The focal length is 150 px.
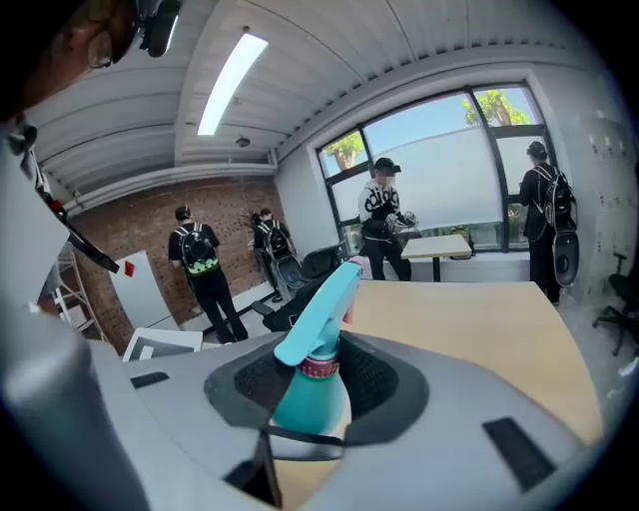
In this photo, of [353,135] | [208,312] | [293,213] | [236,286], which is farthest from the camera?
[293,213]

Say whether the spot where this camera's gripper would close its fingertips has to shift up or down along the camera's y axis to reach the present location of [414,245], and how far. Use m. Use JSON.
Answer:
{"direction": "up", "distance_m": 0.207}

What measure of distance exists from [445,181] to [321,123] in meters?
1.990

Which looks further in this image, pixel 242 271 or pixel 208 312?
pixel 242 271

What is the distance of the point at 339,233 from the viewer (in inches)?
111.88

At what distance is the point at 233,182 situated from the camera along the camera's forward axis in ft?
7.996

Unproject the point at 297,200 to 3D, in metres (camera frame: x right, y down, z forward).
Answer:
(-0.438, -1.184, 2.881)

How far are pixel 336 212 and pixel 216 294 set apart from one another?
2335 mm

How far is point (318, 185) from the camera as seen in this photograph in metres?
2.483

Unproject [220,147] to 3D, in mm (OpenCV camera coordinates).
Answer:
(-1625, -1845, 1870)

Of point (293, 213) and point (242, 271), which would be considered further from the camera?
point (293, 213)

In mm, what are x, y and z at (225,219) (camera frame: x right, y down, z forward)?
(-1656, -708, 2362)

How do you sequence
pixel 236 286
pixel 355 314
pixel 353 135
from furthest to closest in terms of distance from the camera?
1. pixel 236 286
2. pixel 353 135
3. pixel 355 314

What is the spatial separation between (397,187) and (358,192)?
634 mm

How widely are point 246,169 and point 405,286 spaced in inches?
115.07

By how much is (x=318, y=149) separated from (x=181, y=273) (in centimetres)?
318.5

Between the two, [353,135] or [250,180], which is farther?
[250,180]

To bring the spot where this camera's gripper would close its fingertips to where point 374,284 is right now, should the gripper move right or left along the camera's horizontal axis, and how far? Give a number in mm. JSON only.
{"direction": "right", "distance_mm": 337}

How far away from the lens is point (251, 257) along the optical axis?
271.3 centimetres

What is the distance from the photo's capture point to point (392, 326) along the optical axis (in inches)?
19.92

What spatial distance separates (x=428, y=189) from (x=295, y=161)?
234.3 cm

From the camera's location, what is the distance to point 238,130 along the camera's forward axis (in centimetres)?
166.5

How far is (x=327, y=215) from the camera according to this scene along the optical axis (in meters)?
2.646

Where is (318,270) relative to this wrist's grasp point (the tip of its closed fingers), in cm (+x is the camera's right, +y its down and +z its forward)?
(0.2, 1.1, 69.5)

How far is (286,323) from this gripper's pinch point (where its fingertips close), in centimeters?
124.2

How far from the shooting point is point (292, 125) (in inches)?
77.87

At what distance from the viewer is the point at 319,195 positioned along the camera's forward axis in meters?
2.515
